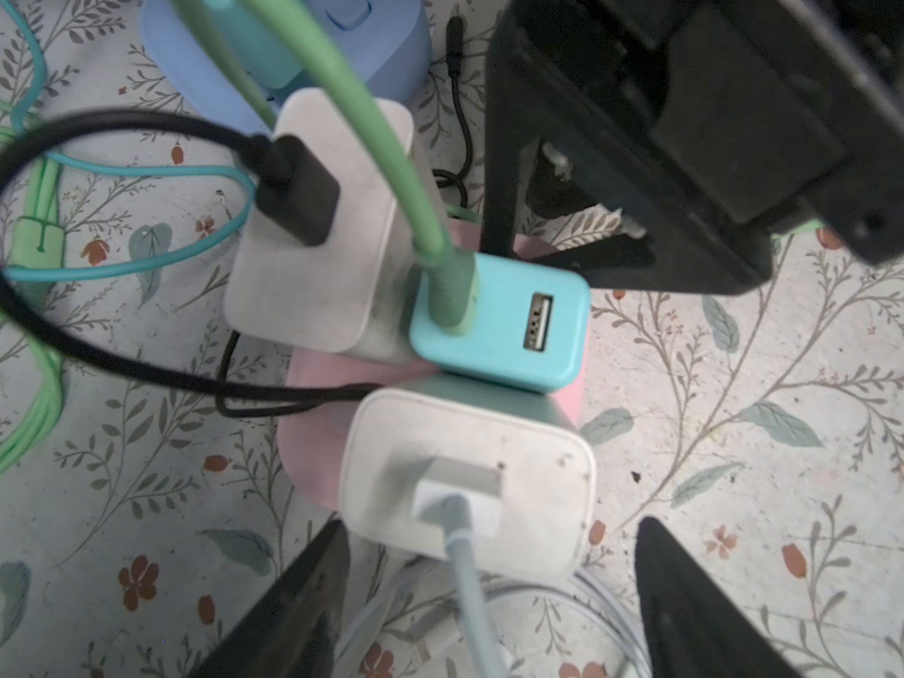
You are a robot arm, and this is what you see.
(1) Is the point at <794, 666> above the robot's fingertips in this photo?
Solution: No.
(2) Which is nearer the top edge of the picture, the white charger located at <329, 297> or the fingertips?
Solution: The white charger located at <329, 297>.
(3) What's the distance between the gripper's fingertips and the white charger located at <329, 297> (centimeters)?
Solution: About 6.1 cm.
